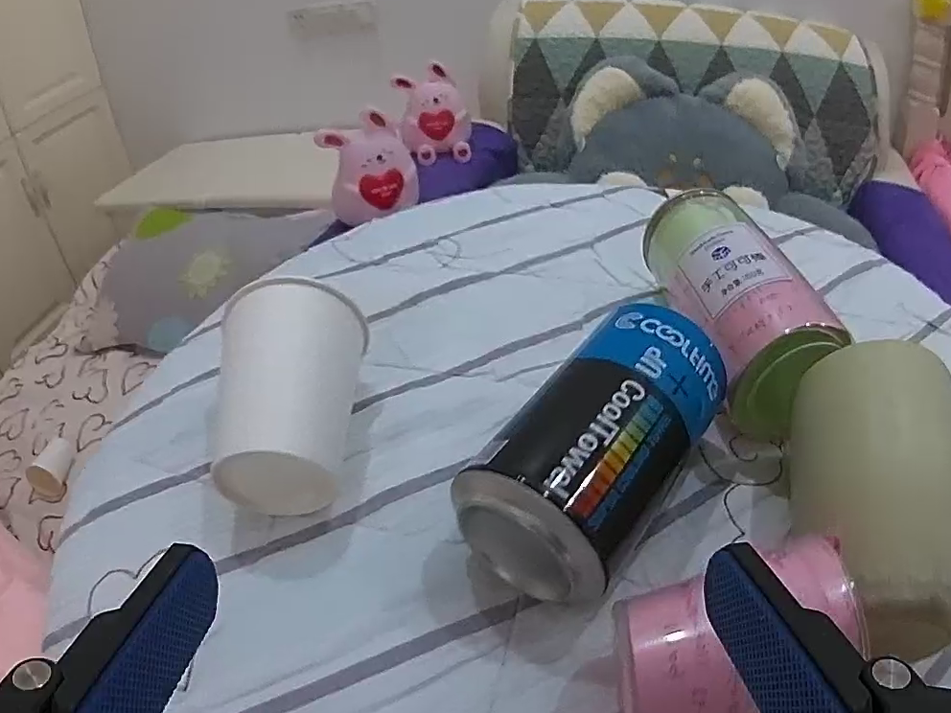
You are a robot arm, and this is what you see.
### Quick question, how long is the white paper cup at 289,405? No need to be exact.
The estimate for the length of the white paper cup at 289,405 is 0.10 meters.

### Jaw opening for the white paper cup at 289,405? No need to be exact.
The estimated width of the white paper cup at 289,405 is 0.06 meters.

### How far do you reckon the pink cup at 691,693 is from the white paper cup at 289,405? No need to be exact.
As the crow flies, the pink cup at 691,693 to the white paper cup at 289,405 is 0.17 meters.

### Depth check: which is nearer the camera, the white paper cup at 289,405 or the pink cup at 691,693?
Measured from the camera, the closer of the white paper cup at 289,405 and the pink cup at 691,693 is the pink cup.

